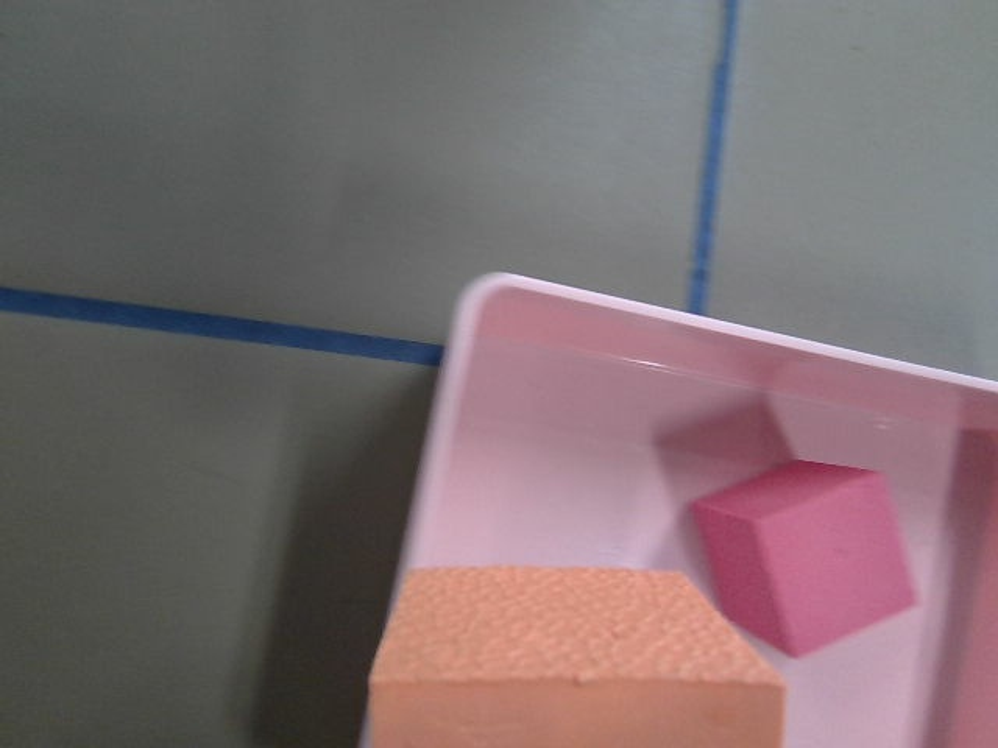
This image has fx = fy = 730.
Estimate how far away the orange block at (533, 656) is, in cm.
11.0
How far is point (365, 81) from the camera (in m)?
0.33
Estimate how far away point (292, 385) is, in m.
0.32
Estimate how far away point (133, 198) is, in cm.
30.9
